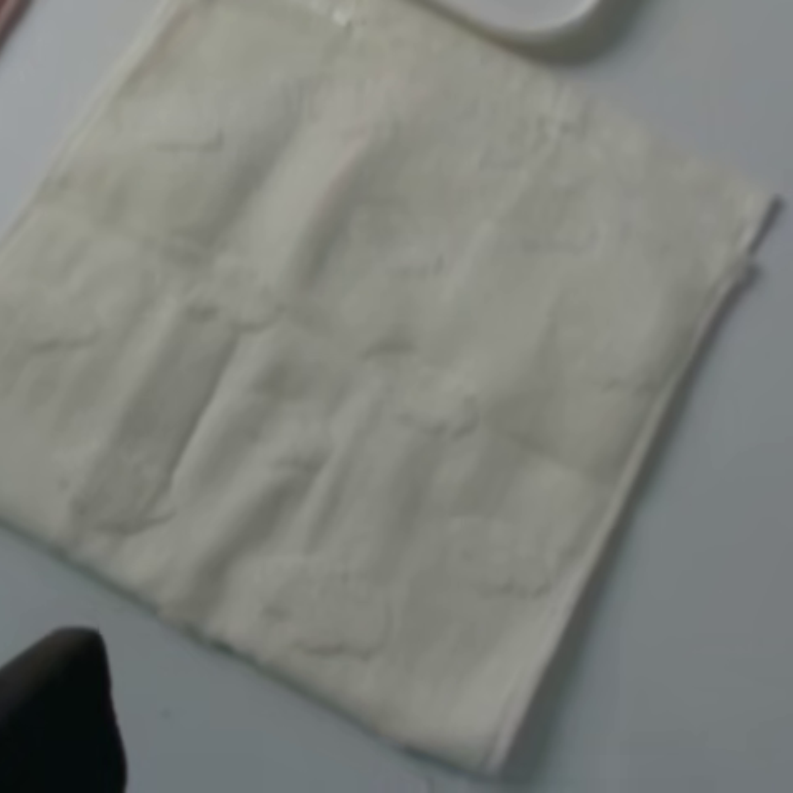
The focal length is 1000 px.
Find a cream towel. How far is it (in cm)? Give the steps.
Pixel: (354, 398)
Opposite edges: (45, 180), (631, 492)
Apparent size = √((631 - 45)² + (492 - 180)²) = 664 px
Real size ≈ 25.4 cm
Depth = focal length · real size / apparent size = 1000 · 25.4 / 664 = 38.3 cm
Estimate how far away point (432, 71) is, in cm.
40.8
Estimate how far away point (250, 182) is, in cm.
39.4
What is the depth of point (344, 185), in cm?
39.7
